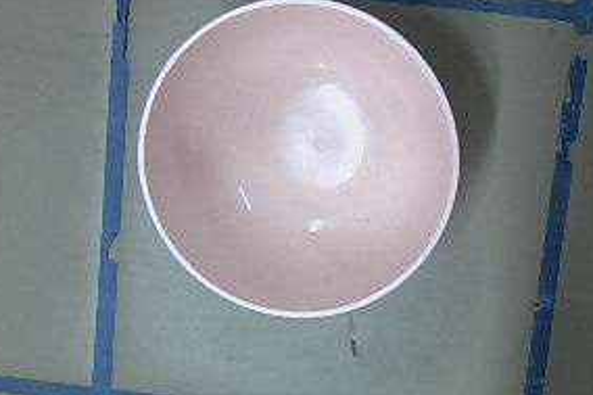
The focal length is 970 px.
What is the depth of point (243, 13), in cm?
43.1
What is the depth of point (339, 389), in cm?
53.5
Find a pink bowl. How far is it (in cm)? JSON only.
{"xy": [299, 145], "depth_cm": 50.3}
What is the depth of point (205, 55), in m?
0.447
